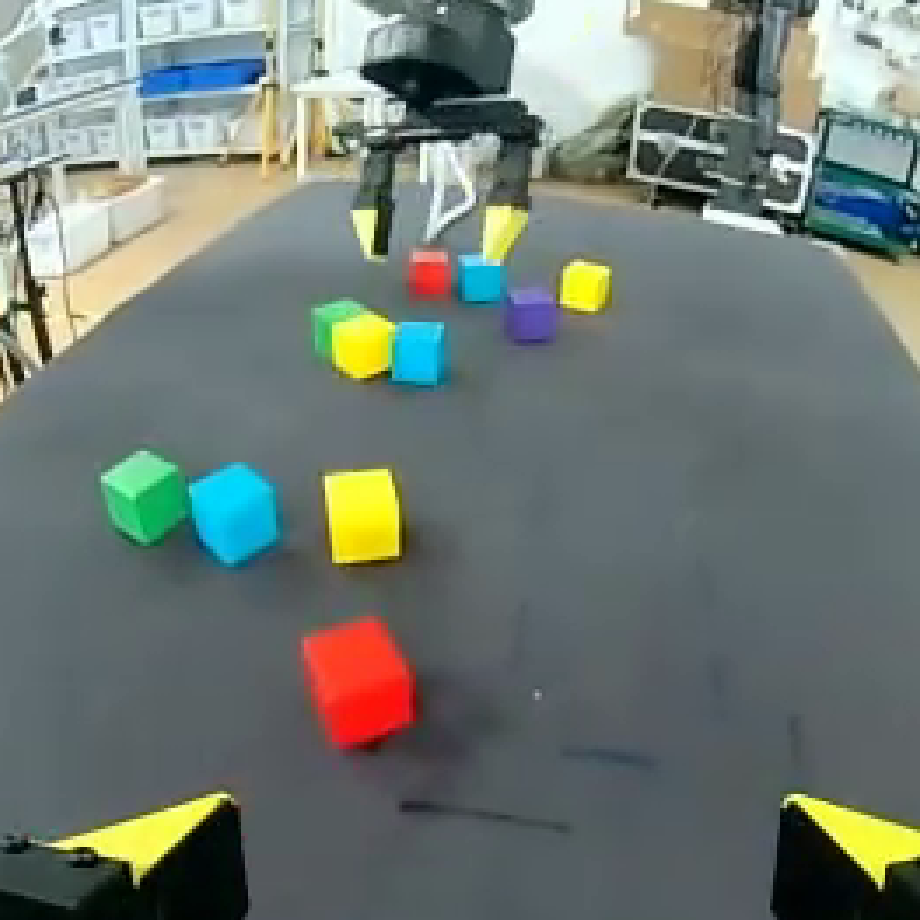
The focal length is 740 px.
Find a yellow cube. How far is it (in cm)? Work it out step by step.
Pixel: (362, 494)
Edges: (360, 474), (368, 561)
Apparent size = √((368 − 360)² + (561 − 474)²) = 87 px
Real size ≈ 3.9 cm
Depth = focal length × real size ÷ apparent size = 740 × 3.9 ÷ 87 = 33.2 cm
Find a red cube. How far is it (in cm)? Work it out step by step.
Pixel: (355, 669)
Edges: (345, 628), (377, 739)
Apparent size = √((377 − 345)² + (739 − 628)²) = 116 px
Real size ≈ 4.1 cm
Depth = focal length × real size ÷ apparent size = 740 × 4.1 ÷ 116 = 26.2 cm
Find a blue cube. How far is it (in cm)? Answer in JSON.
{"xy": [239, 519], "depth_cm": 30.9}
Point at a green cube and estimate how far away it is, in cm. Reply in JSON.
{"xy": [145, 494], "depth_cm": 30.9}
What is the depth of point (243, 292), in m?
0.559
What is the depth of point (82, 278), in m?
2.513
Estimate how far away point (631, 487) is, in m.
0.394
